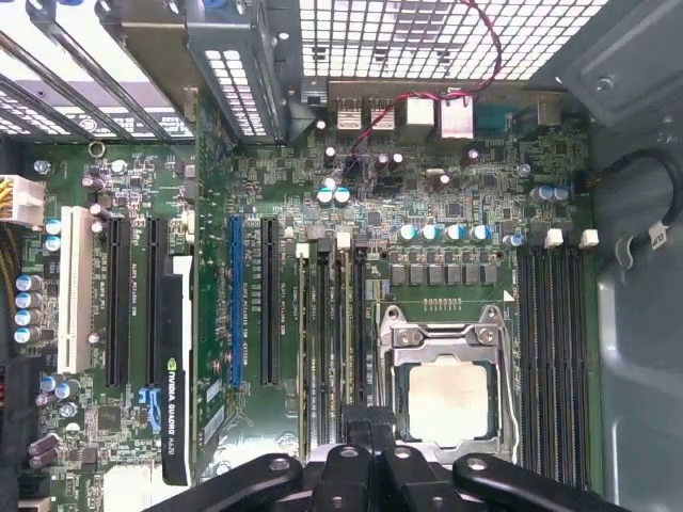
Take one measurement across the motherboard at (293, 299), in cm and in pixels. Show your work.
Real span ≈ 31.3 cm
Endpoints: (24, 309), (593, 288)
Apparent span = √((593 − 24)² + (309 − 288)²) = 569 px
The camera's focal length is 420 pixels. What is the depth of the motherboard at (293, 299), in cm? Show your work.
Depth = focal length × real span ÷ apparent span = 420 × 31.3 ÷ 569 = 23.1 cm
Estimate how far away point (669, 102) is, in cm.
17.0
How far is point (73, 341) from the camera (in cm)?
21.2
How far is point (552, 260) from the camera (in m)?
0.238
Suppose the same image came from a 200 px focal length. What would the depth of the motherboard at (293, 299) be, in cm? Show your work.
Depth = focal length × real span ÷ apparent span = 200 × 31.3 ÷ 569 = 11.0 cm
